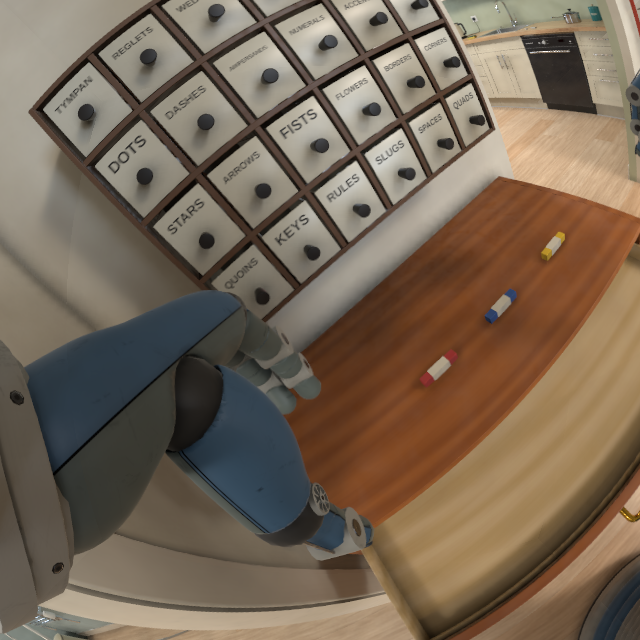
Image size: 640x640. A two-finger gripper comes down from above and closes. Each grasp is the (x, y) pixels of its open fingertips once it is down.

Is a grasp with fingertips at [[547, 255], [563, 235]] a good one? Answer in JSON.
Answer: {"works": false, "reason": "finger_hits_object"}

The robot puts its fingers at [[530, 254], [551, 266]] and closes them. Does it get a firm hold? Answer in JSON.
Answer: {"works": false, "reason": "slips"}

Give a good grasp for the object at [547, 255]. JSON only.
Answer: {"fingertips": [[539, 243], [568, 252]]}

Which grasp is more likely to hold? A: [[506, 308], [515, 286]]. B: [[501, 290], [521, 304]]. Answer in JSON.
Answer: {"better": "B", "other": "finger_hits_object"}

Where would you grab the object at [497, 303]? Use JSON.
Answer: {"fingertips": [[489, 301], [513, 315]]}

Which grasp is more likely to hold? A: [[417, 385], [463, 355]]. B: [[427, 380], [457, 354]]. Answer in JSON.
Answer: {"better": "A", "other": "finger_hits_object"}

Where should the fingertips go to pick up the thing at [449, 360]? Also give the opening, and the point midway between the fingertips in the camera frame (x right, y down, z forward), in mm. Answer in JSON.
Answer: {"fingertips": [[432, 362], [447, 376]], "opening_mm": 39, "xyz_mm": [188, 78, 480]}

